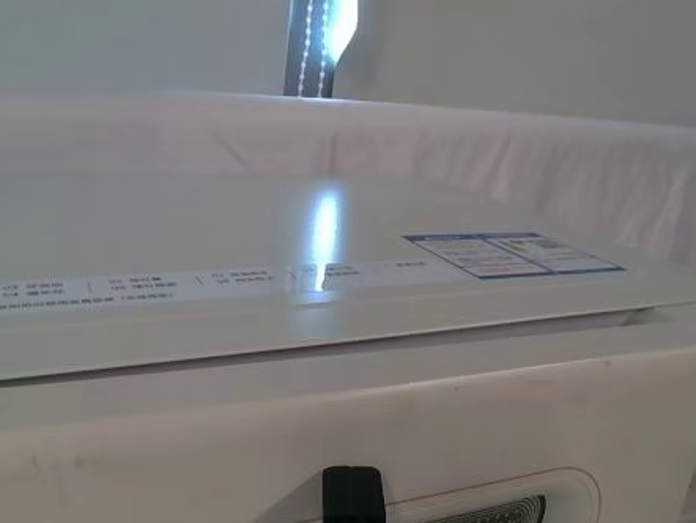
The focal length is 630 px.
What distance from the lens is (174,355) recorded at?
0.175m

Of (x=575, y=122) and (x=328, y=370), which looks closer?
(x=328, y=370)

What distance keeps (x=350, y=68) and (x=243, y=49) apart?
0.138 meters

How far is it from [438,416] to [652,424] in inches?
3.53

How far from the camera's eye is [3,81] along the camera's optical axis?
0.605m

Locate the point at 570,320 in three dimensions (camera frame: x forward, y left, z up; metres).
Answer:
(0.241, -0.084, -0.022)

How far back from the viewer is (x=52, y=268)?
22.5 centimetres

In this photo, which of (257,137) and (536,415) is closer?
(536,415)

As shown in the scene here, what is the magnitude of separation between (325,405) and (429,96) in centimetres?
72.8

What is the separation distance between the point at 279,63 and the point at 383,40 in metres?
0.139

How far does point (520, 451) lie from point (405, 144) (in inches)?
16.32

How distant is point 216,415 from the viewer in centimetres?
16.2

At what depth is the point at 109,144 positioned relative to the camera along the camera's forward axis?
438 mm

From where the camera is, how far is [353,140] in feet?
1.796

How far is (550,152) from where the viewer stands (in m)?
0.681

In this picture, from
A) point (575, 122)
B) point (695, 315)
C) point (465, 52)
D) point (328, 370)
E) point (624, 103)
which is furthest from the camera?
point (624, 103)

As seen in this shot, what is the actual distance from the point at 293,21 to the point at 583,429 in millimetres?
640

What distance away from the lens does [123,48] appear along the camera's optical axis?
0.650m

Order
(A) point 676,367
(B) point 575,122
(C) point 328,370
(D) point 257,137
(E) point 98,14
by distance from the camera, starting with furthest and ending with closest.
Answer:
(B) point 575,122 > (E) point 98,14 > (D) point 257,137 > (A) point 676,367 > (C) point 328,370

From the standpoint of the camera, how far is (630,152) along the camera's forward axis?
29.67 inches

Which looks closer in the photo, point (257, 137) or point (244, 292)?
point (244, 292)

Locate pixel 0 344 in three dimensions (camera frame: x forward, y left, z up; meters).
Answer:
(0.170, 0.098, -0.023)

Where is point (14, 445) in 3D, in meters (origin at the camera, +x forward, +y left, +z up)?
(0.147, 0.081, -0.045)
